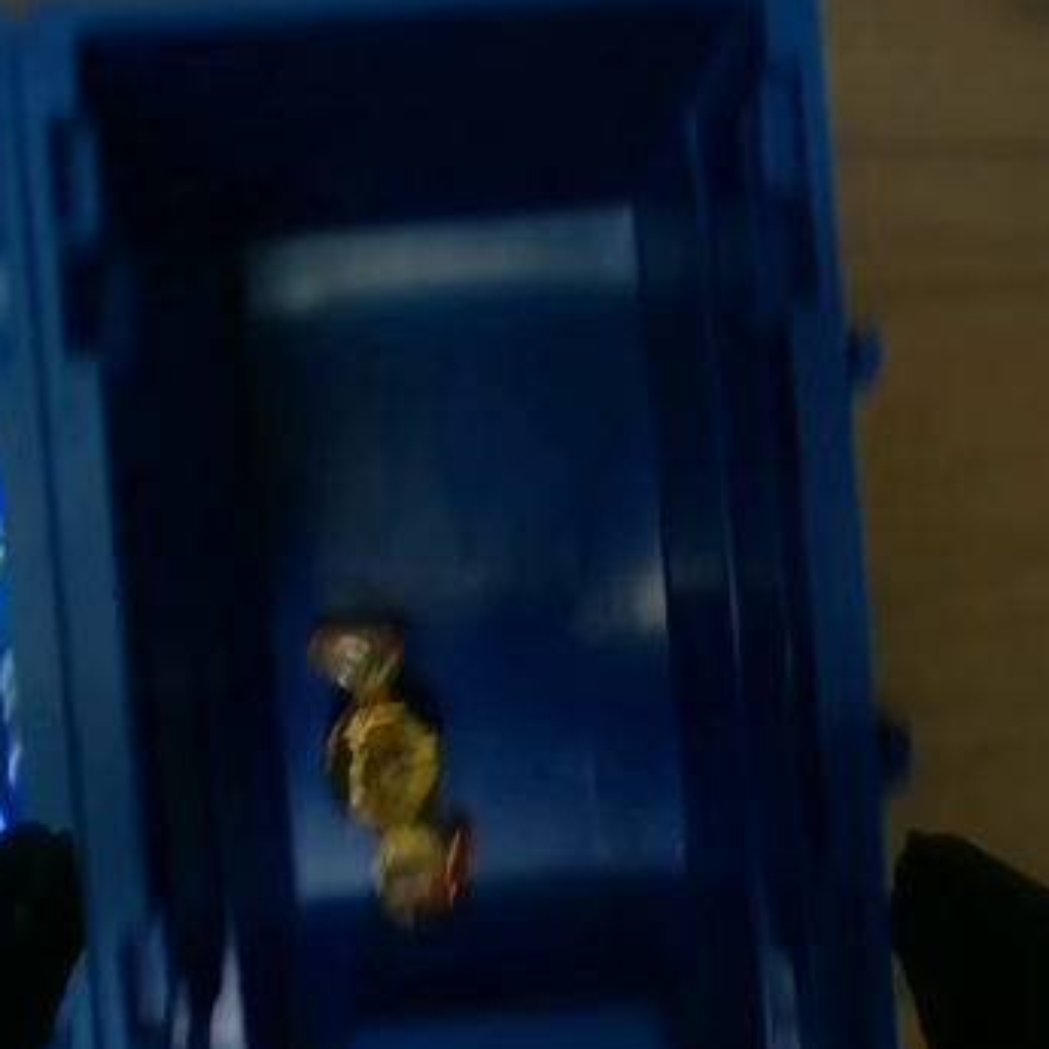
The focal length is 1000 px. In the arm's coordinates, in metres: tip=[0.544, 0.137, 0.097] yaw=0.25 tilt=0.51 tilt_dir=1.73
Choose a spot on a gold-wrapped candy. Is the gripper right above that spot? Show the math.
Gold-wrapped candy: at (381, 755)
Where the gripper would land: (476, 690)
Offset right in the picture ≈ -0.018 m
Offset up in the picture ≈ -0.012 m
Picture right, in the arm's axes = (cos(yaw), sin(yaw)) = (cos(0.25), sin(0.25)) = (0.969, 0.247)
Picture up, in the arm's axes = (-sin(yaw), cos(yaw)) = (-0.247, 0.969)
Move = offset right * picture right + offset up * picture up = -0.018 * (0.969, 0.247) + (-0.012) * (-0.247, 0.969) = (-0.014, -0.016) m
Goal = tip + move = (0.544, 0.137) + (-0.014, -0.016) = (0.530, 0.121) m
Length of the move = sqrt((-0.014)^2 + (-0.016)^2) = 0.021 m
Lined up (within 0.02 m)? 0.021 >= 0.02, so no
